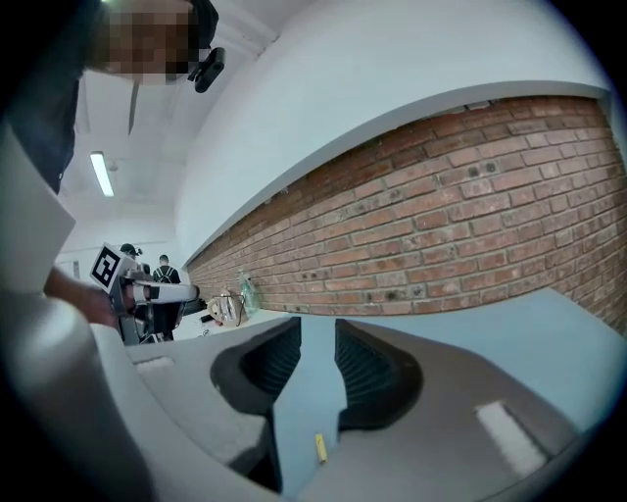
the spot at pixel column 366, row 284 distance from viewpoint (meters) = 0.55
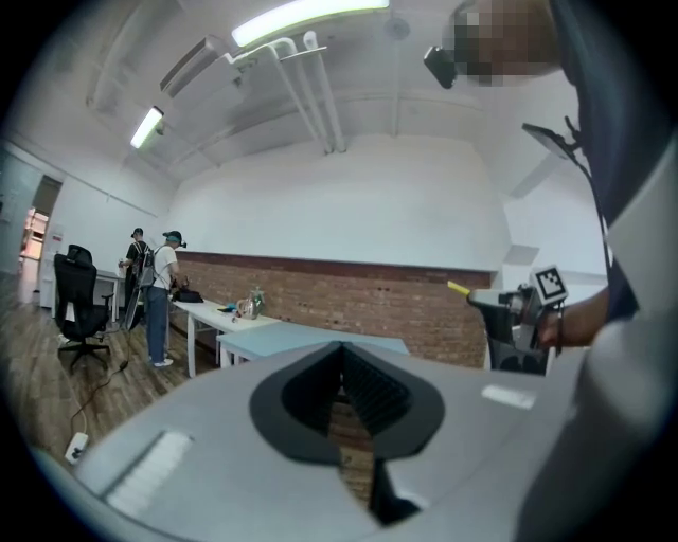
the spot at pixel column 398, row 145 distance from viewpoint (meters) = 1.52
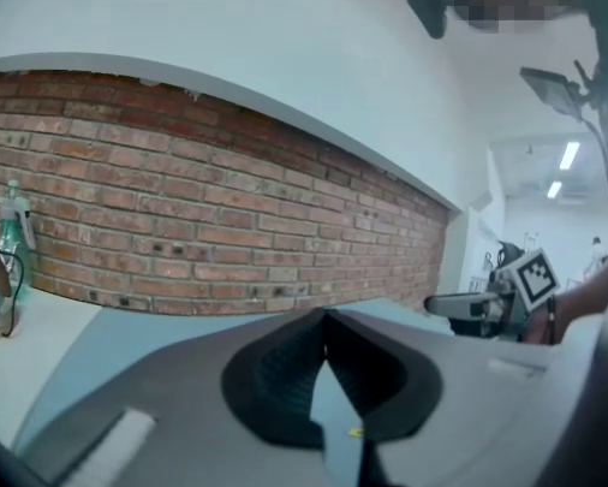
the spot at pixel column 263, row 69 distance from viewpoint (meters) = 0.36
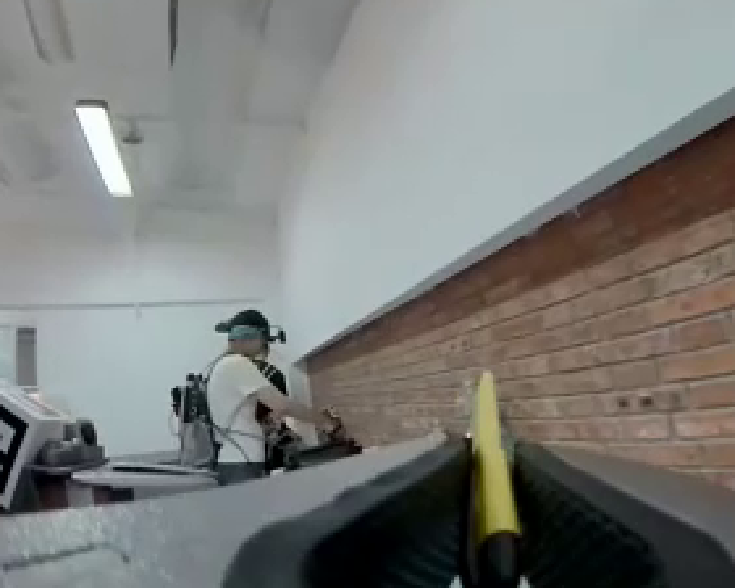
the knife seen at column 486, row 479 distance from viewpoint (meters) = 0.10
